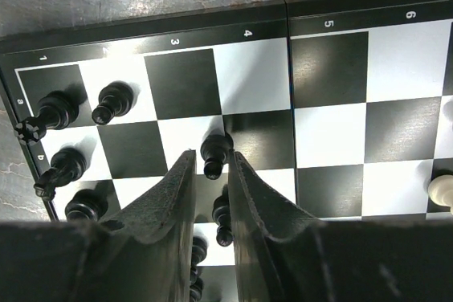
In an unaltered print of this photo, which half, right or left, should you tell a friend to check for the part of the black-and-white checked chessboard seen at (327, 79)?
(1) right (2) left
1

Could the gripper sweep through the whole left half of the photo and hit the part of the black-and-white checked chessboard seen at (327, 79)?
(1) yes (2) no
2

